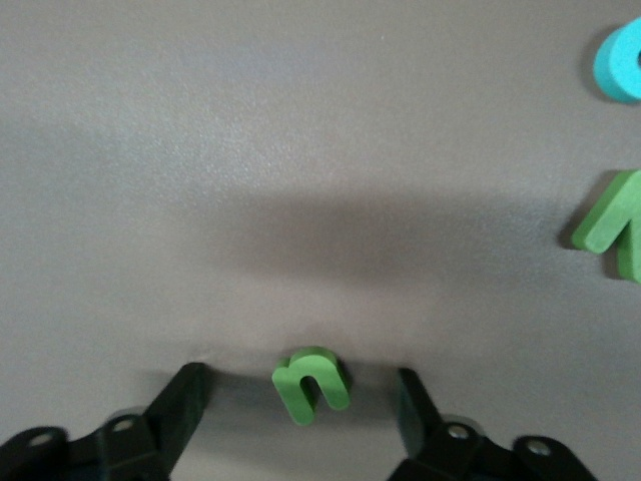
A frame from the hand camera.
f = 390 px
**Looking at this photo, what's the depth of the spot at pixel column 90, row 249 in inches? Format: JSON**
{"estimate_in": 5.6}

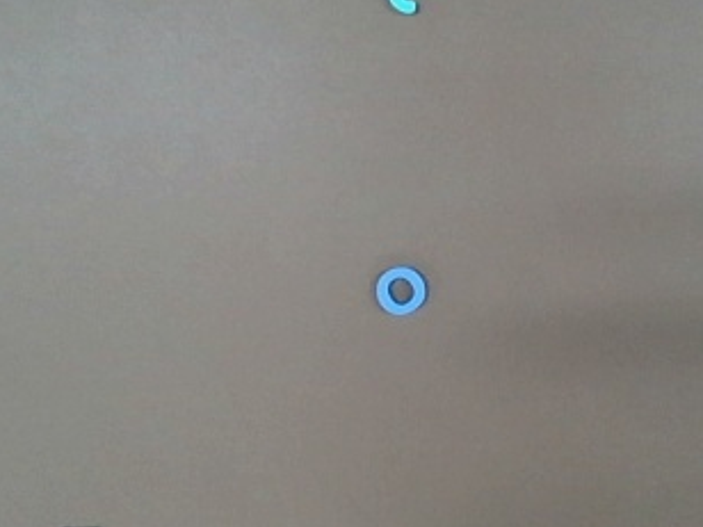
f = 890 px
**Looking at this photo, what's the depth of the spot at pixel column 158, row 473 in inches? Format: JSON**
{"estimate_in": 25.1}

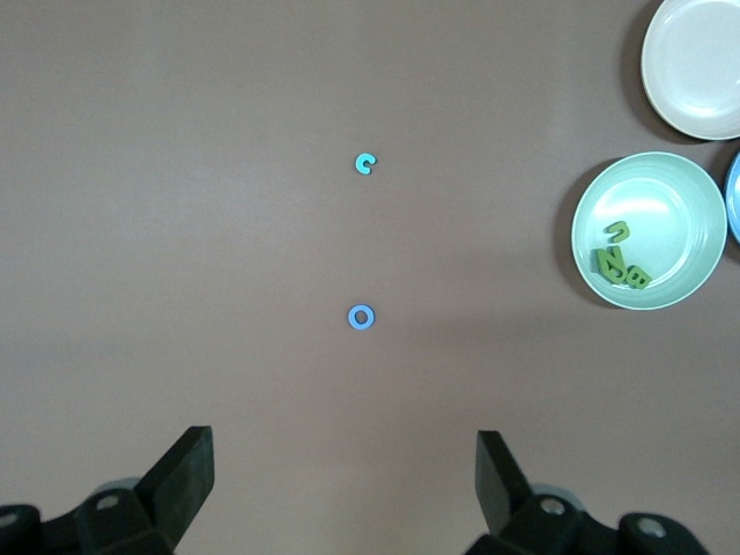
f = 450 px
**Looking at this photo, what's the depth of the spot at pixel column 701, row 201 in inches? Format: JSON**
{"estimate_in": 22.2}

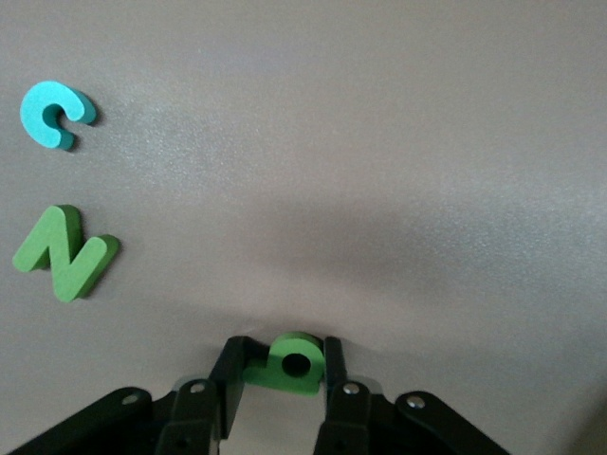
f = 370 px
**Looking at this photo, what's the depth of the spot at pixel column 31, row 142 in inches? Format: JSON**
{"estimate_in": 5.8}

